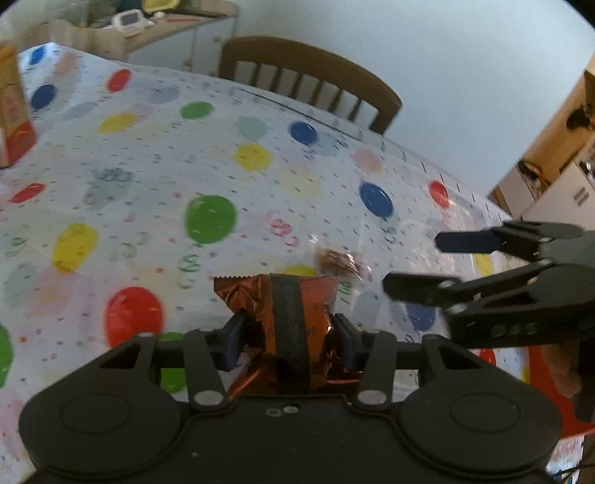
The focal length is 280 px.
The actual distance between the spot at pixel (277, 62) and the spot at pixel (292, 71) is close to 5.1 cm.
From the viewpoint of this photo, the spot at pixel (364, 203) is 28.8 cm away.
The spot at pixel (205, 321) lies at roughly 17.4 cm from the camera.
The camera sees the spot at pixel (189, 206) at a depth of 22.0 cm.
The depth at the spot at pixel (298, 197) is 26.3 cm.
The distance from the camera to the spot at pixel (275, 149) comes out to 29.3 cm.
